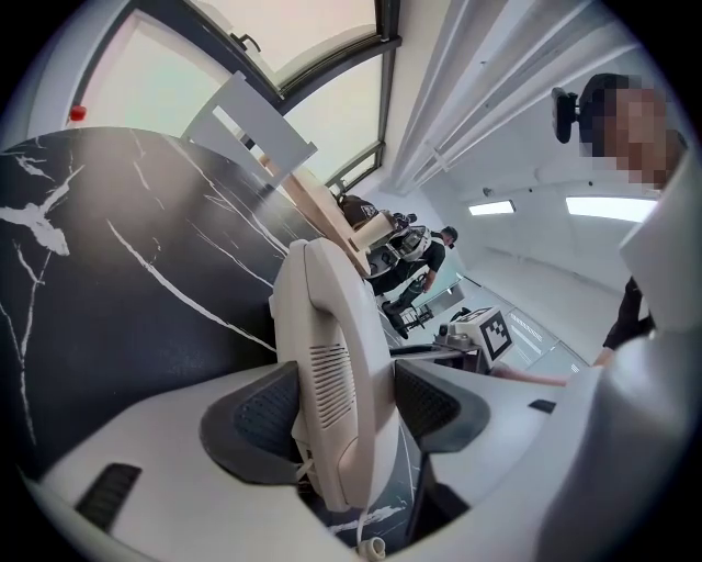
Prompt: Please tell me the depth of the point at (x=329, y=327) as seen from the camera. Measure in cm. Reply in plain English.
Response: The range from the camera to the point at (x=329, y=327) is 10.5 centimetres.

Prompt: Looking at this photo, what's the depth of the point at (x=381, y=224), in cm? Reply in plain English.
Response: Measured from the camera, the point at (x=381, y=224) is 56.7 centimetres away.

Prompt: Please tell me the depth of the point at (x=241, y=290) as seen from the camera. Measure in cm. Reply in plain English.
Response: Along the camera's viewing axis, the point at (x=241, y=290) is 14.0 centimetres out.

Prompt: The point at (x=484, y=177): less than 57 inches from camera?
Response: nope

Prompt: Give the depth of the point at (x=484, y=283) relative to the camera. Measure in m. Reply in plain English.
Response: The point at (x=484, y=283) is at a depth of 3.246 metres.

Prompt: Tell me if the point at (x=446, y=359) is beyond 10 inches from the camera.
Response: nope

